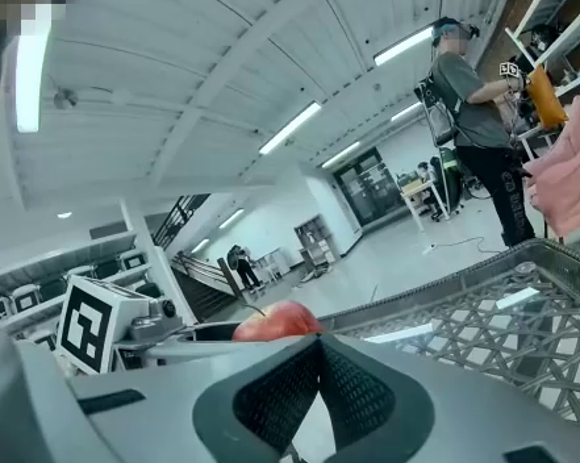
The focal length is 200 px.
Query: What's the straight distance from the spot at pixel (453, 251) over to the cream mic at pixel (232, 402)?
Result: This image doesn't seem to have a cream mic in it.
Query: Where in the image can you see the apple?
Result: (275, 322)
